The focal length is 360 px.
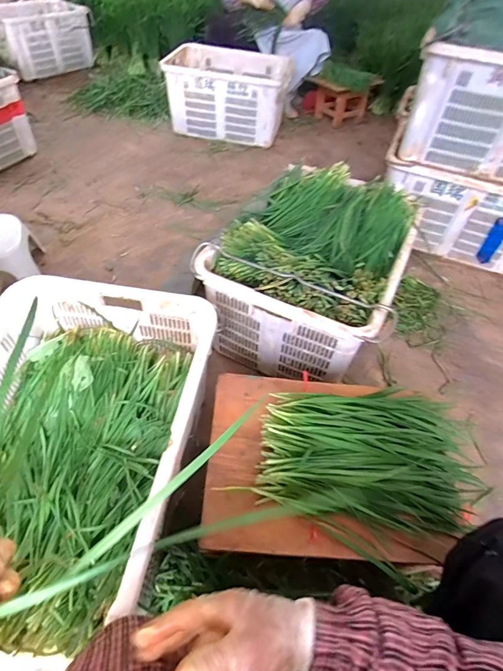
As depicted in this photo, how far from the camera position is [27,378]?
0.814m

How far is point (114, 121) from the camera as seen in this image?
2068 mm

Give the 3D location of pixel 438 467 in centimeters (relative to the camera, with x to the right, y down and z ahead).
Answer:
(33.6, 23.7, 65.4)

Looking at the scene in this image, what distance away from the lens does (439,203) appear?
1.295 meters

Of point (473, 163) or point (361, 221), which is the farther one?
point (473, 163)

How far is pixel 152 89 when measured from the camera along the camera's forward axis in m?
2.218

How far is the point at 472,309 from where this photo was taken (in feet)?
4.267

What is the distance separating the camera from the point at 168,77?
1.786 metres

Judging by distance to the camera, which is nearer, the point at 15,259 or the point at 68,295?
the point at 68,295

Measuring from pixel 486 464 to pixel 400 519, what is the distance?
1.671ft

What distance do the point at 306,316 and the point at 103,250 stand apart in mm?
960

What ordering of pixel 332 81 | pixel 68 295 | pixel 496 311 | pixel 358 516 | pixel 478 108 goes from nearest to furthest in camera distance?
1. pixel 358 516
2. pixel 68 295
3. pixel 478 108
4. pixel 496 311
5. pixel 332 81

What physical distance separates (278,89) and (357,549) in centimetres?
191.5

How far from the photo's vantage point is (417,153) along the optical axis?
1.243 m

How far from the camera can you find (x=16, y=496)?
67.8 cm

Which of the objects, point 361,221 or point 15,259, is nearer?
point 361,221

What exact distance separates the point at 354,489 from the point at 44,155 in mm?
2074

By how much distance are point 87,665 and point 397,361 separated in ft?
3.428

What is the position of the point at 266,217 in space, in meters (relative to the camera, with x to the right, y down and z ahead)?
(0.044, -0.354, 1.087)

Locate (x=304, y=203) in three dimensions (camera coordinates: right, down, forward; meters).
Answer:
(0.158, -0.395, 1.088)

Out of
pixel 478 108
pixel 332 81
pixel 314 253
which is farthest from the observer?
pixel 332 81

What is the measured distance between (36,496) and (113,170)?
5.203 ft

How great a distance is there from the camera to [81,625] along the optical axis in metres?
0.557
